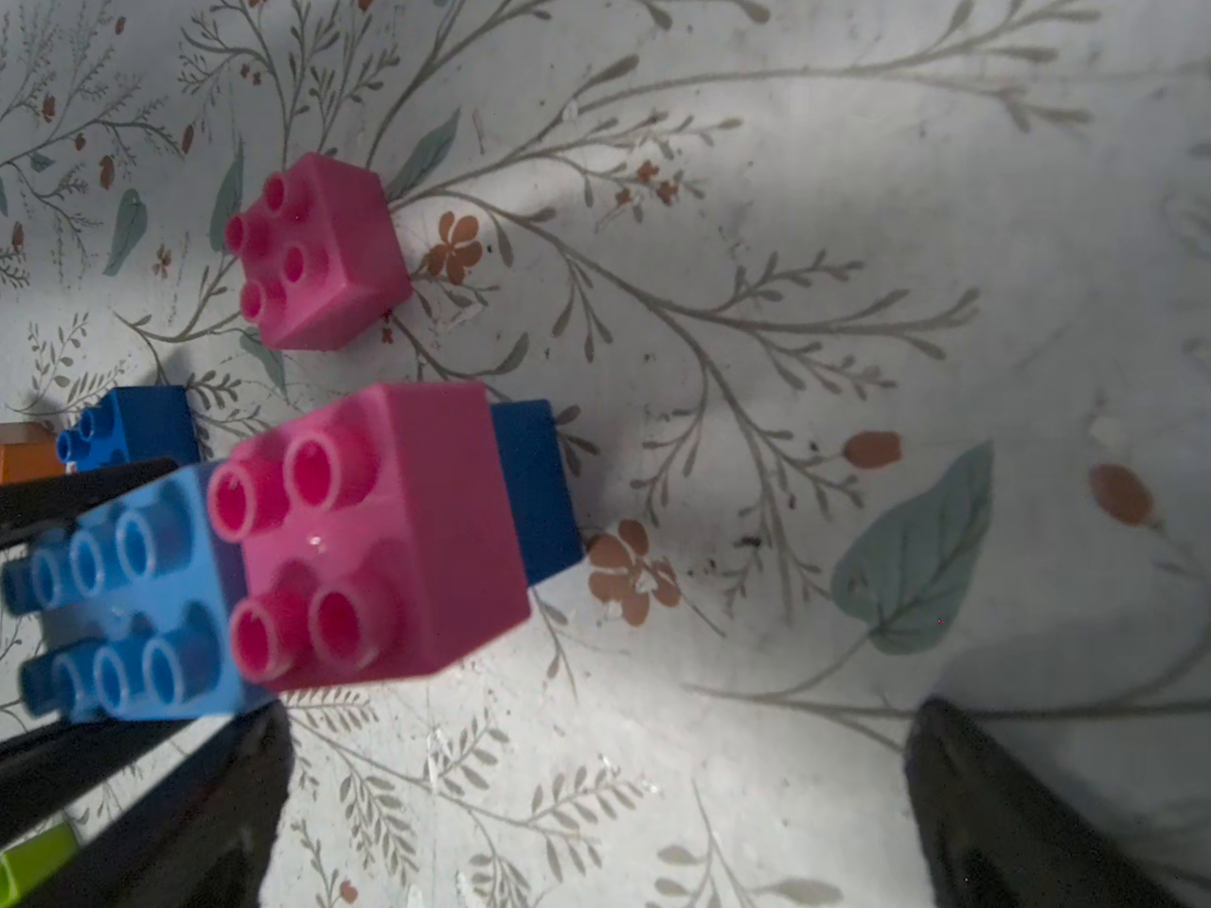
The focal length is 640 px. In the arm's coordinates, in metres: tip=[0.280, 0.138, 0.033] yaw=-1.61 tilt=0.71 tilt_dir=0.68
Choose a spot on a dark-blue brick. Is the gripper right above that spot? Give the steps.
Dark-blue brick: pixel (535, 492)
Going straight down, the gripper lands at: (677, 671)
Offset right in the picture ≈ -0.024 m
Offset up in the picture ≈ 0.030 m
Picture right, in the arm's axes = (cos(yaw), sin(yaw)) = (cos(-1.61), sin(-1.61)) = (-0.039, -0.999)
Picture up, in the arm's axes = (-sin(yaw), cos(yaw)) = (0.999, -0.039)
Move = offset right · picture right + offset up · picture up = -0.024 · (-0.039, -0.999) + 0.030 · (0.999, -0.039) = (0.031, 0.023) m
Target = tip + move = (0.280, 0.138) + (0.031, 0.023) = (0.311, 0.161) m
Length of the move = √(0.031² + 0.023²) = 0.039 m
Lined up (within 0.02 m)? 0.039 ≥ 0.02, so no
